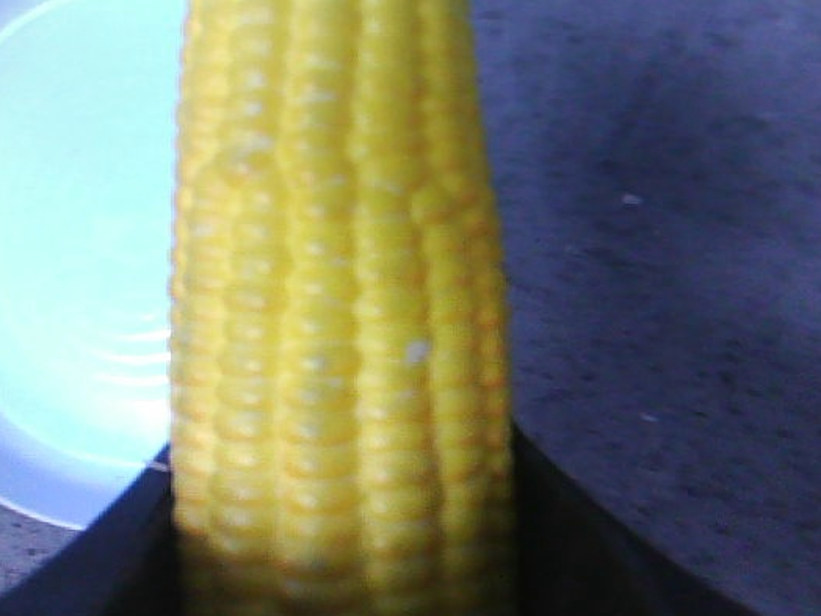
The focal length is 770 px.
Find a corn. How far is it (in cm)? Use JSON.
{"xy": [337, 315], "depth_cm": 8.4}
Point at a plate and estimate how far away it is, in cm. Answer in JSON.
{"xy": [8, 253], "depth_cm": 25.5}
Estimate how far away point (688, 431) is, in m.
0.210
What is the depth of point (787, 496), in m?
0.204
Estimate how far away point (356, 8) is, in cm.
9.0
